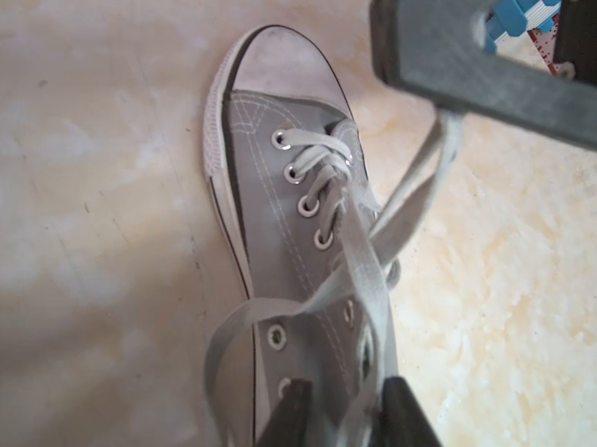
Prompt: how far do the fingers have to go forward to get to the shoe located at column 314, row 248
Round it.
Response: Around 4 cm forward.

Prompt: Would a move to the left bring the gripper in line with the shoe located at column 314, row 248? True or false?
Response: True

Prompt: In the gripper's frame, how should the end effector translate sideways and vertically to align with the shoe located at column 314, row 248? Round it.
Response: It's 1 cm left and 2 cm up.

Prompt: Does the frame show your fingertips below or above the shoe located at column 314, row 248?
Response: The fingertips appear below the shoe located at column 314, row 248 in the frame.

